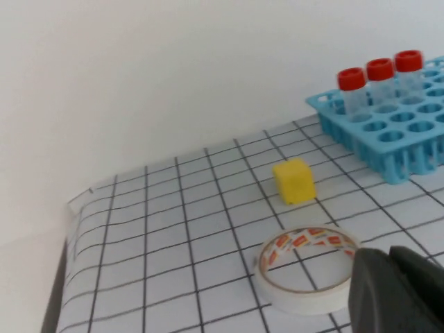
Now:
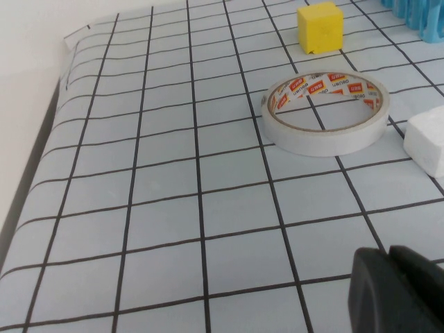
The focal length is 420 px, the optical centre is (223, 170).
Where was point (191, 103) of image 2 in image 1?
[190, 265]
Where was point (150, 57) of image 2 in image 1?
[148, 219]
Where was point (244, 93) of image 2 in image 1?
[237, 250]
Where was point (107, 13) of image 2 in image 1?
[107, 175]
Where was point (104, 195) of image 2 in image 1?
out of view
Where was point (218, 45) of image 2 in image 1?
[208, 201]
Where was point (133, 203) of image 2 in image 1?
out of view
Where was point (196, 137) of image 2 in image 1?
[198, 303]
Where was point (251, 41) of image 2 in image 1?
[236, 195]
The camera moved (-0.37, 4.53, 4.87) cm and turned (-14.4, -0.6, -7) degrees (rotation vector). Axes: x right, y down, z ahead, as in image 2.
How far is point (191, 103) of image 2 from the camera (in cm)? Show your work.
Match in image 1: (190, 265)
Lens distortion: small
With the camera's turn undone = (190, 265) rotated by (14.4, 0.6, 7) degrees = (190, 154)
Shift in y = 154 - 103 = 51 px
Pixels from centre = 154 - 170 = -16 px
Depth = (focal length · move down - pixels from centre · move ahead) / shift = (420 · 4.53 - (-16) · 4.87) / 51 = (1902.6 - (-77.92)) / 51 = 1980.52 / 51 = 38.8 cm
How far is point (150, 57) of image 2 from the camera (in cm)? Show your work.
Match in image 1: (148, 219)
Lens distortion: small
With the camera's turn undone = (148, 219) rotated by (14.4, 0.6, 7) degrees = (153, 104)
Shift in y = 104 - 57 = 47 px
Pixels from centre = 104 - 170 = -66 px
Depth = (focal length · move down - pixels from centre · move ahead) / shift = (420 · 4.53 - (-66) · 4.87) / 47 = (1902.6 - (-321.42)) / 47 = 2224.02 / 47 = 47.3 cm
